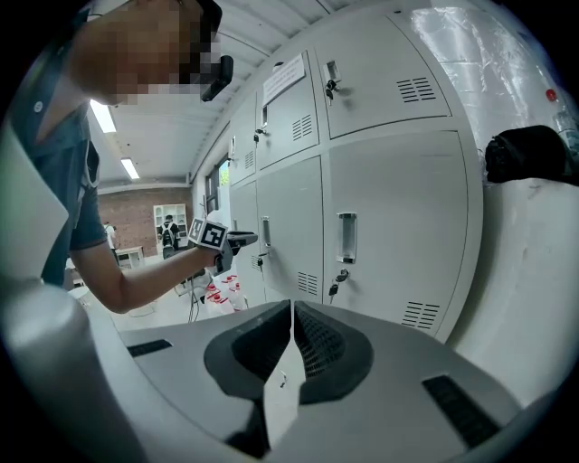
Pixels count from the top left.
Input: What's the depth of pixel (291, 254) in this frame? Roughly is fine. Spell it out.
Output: Four hundred twenty-three millimetres.
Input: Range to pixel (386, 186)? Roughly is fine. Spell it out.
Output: Two hundred twenty-one millimetres.
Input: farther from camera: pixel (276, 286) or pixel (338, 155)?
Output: Pixel (276, 286).
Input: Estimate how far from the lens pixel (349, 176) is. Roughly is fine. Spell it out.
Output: Two hundred sixty-nine millimetres.
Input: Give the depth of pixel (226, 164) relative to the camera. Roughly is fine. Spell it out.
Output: Two thousand seven hundred forty-seven millimetres.
